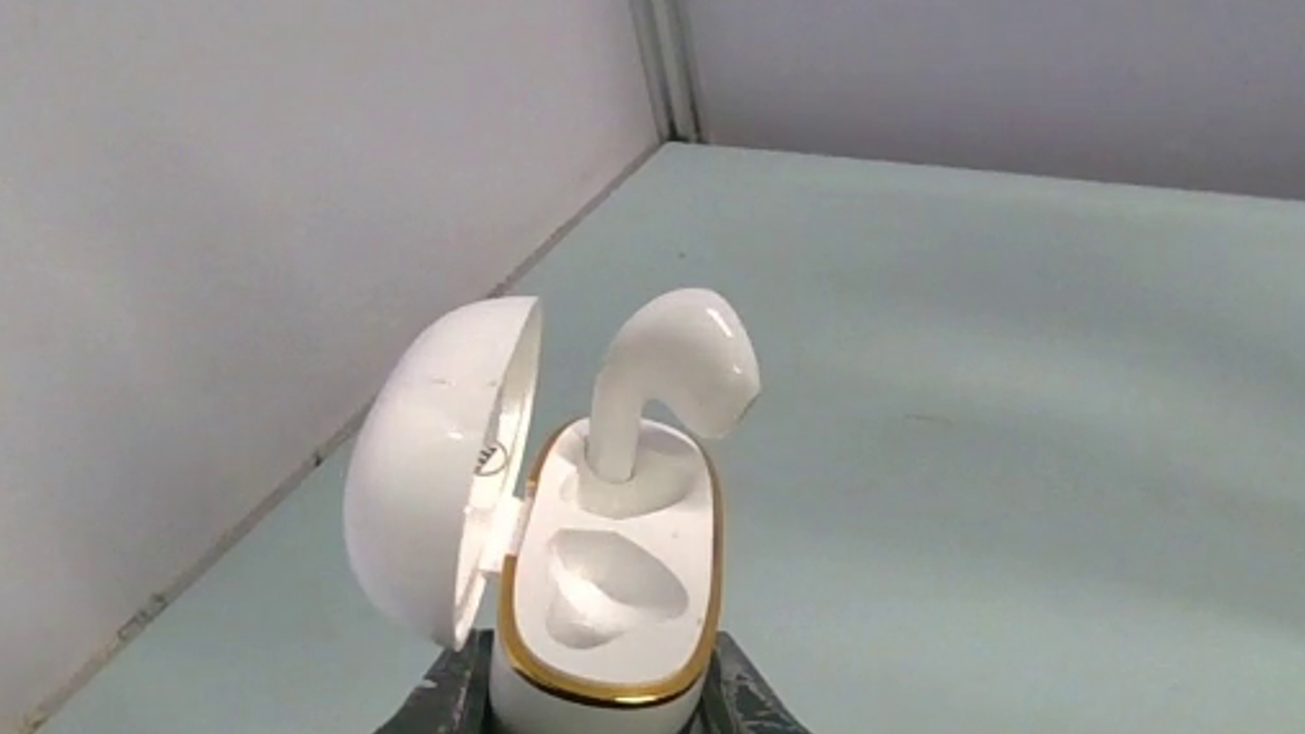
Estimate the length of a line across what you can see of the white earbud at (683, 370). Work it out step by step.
Real size ≈ 2.4 cm
Edge pixels: (584, 458), (739, 322)
Size in pixels = sqrt((739 - 584)^2 + (458 - 322)^2) = 206 px
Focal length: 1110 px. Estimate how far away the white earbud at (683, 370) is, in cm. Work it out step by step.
Distance = focal length * real size / size in pixels = 1110 * 2.4 / 206 = 12.9 cm
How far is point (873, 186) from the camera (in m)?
0.75
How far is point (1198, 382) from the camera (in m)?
0.55
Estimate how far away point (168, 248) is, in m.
0.58
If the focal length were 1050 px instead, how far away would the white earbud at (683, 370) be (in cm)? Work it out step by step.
Distance = focal length * real size / size in pixels = 1050 * 2.4 / 206 = 12.2 cm
